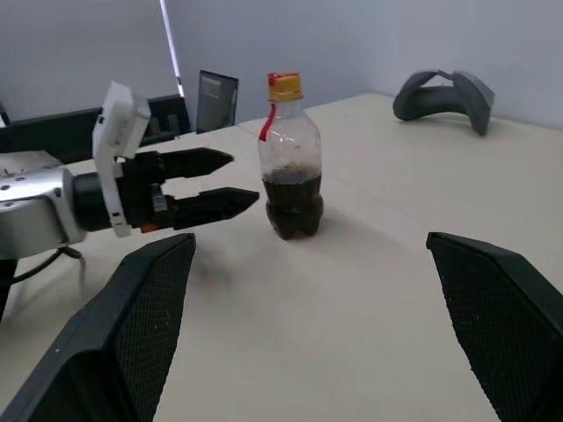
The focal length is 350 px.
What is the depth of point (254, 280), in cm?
32.8
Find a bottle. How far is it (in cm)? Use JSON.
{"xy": [289, 168], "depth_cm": 32.6}
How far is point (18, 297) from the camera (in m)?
0.336
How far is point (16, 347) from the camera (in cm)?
28.5
